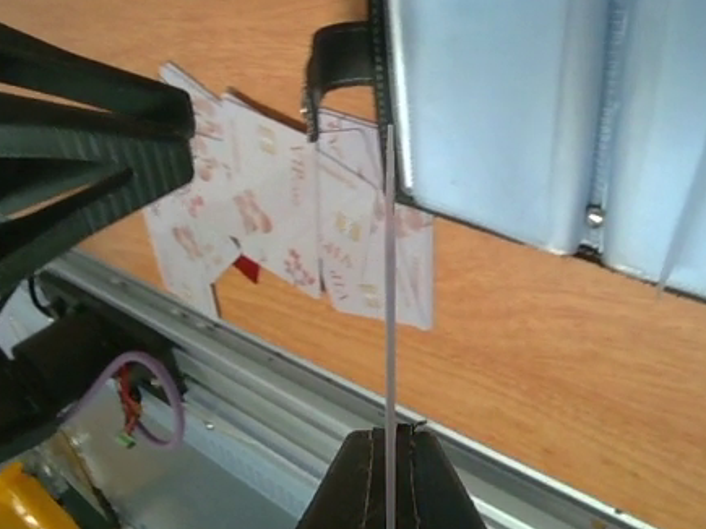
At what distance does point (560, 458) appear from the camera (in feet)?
0.816

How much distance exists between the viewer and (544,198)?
178 mm

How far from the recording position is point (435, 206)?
209mm

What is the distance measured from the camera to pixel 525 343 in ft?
0.753

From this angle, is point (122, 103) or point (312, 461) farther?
point (312, 461)

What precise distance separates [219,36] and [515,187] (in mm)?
144

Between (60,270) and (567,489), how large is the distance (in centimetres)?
44.1

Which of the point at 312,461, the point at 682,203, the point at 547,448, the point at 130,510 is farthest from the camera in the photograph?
the point at 130,510

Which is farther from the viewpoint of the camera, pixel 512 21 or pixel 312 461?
pixel 312 461

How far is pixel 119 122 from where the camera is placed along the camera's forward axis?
0.163 metres

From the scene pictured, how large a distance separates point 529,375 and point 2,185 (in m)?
0.188

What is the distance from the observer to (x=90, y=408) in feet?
2.381

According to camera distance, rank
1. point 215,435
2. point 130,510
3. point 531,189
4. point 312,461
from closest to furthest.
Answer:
point 531,189
point 312,461
point 215,435
point 130,510

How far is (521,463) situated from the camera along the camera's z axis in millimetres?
271

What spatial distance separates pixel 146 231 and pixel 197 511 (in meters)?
0.361

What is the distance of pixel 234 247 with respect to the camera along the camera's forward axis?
33.4cm

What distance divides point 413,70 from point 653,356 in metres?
0.115

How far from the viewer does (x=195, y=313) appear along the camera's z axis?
438 mm

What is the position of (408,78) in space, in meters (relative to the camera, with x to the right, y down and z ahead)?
(0.017, -0.056, 0.191)

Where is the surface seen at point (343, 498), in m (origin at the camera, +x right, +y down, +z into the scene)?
(-0.001, 0.026, 0.072)

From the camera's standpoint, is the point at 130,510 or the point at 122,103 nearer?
the point at 122,103

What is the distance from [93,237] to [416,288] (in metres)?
0.305

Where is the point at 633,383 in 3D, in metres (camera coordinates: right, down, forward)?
(0.092, 0.039, 0.205)
